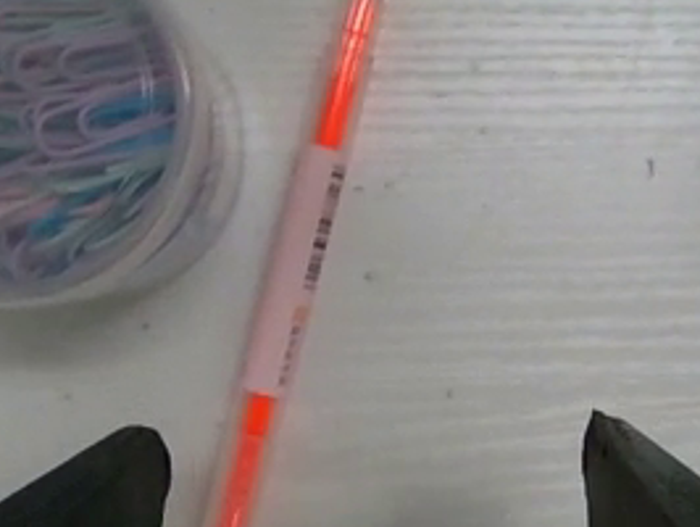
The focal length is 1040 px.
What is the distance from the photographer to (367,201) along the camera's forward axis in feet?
0.68

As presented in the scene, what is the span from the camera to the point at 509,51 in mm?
207

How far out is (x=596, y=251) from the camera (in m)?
0.20

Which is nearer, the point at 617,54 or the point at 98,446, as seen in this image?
the point at 98,446

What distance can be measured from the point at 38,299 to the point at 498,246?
0.293 ft

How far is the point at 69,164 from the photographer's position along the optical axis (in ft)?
0.53

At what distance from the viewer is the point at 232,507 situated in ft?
0.67

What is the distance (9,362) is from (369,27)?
0.316ft

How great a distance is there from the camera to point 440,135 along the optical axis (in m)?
0.21

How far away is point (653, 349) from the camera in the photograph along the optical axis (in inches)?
8.05

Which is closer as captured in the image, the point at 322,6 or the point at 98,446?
the point at 98,446

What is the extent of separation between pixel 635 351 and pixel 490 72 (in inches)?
2.46

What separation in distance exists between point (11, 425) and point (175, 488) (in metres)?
0.03

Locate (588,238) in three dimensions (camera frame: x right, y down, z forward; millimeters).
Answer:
(47, -5, 205)

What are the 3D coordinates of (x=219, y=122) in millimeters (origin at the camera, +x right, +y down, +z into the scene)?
(-24, -26, 200)

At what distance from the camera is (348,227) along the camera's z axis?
206mm

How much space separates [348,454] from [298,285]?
3.5cm

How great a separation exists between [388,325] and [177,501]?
0.178ft

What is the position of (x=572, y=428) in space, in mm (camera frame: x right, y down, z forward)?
(44, 33, 205)

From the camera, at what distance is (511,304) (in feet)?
0.67
